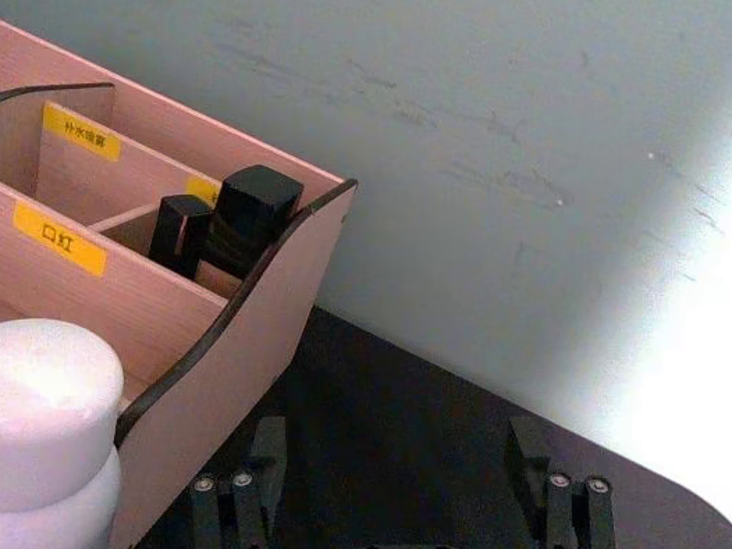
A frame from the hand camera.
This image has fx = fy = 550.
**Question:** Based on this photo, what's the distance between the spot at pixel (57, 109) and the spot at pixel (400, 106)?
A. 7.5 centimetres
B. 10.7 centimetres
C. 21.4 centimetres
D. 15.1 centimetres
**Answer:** C. 21.4 centimetres

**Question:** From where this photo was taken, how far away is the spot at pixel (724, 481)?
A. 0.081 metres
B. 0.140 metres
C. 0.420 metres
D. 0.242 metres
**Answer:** C. 0.420 metres

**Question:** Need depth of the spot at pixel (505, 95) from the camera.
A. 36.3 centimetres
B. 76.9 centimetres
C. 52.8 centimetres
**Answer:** A. 36.3 centimetres

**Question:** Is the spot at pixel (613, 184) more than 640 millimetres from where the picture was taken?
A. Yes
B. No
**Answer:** B. No

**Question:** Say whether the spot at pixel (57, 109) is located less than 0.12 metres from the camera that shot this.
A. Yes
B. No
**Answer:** B. No

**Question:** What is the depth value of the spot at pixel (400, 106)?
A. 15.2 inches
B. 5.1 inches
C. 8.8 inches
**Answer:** A. 15.2 inches

